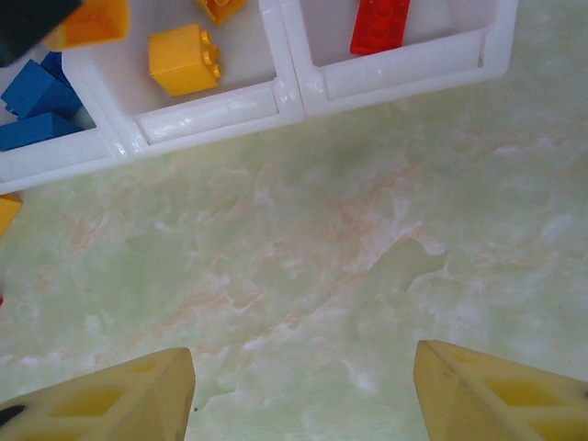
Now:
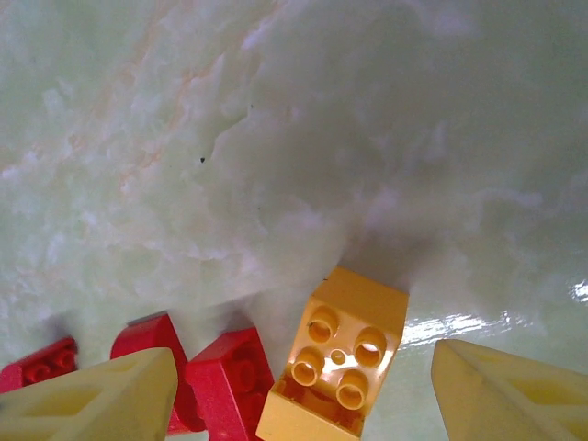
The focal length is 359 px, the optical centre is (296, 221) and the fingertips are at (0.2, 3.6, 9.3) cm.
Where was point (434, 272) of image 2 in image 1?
out of view
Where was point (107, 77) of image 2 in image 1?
[141, 326]
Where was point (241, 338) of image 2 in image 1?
out of view
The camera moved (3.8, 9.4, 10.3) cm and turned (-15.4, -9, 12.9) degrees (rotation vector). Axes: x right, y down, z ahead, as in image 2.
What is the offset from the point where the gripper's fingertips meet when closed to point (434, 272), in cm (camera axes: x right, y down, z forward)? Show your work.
In image 1: out of view, so can't triangulate
Depth ≈ 13.9 cm
Right of the camera = (x − centre x) × depth / focal length = (434 − 296) × 13.9 / 359 = 5.3 cm
Down from the camera = (y − centre y) × depth / focal length = (272 − 221) × 13.9 / 359 = 2.0 cm
Offset = (right, down, depth) − fingertips = (5.3, 2.0, 13.9) − (0.2, 3.6, 9.3) = (5.1, -1.6, 4.6) cm
Between the fingers? no
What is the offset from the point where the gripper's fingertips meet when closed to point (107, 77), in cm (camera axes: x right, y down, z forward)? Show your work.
In image 1: (141, 326)
Lens distortion: small
Corrected for the turn = (141, 326) rotated by (15.4, 9, -12.9) degrees = (224, 247)
Disparity in y = 247 − 77 = 170 px
Pixels from centre = 247 − 221 = 26 px
Depth = (focal length × move down − pixels from centre × move ahead) / disparity = (359 × 9.4 − 26 × 10.3) / 170 = (3374.6 − 267.8) / 170 = 3106.8 / 170 = 18.3 cm
Right of the camera ≈ -9.8 cm
Down from the camera ≈ -7.4 cm
Offset = (right, down, depth) − fingertips = (-9.8, -7.4, 18.3) − (0.2, 3.6, 9.3) = (-10.0, -11.0, 9.0) cm
Between the fingers? no
